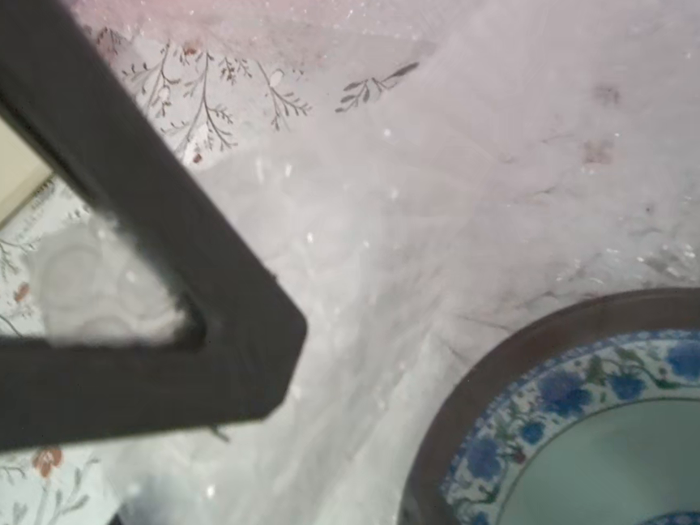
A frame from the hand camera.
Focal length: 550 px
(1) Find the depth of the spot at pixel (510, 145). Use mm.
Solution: ~229 millimetres.
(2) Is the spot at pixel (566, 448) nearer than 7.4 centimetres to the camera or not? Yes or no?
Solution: No.
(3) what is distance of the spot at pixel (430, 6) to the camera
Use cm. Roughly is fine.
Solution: ~28 centimetres.
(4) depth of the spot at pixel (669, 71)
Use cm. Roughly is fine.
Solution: ~22 centimetres.
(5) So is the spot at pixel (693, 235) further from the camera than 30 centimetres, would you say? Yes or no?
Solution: No.
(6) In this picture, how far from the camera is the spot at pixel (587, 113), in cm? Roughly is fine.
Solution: ~22 centimetres.
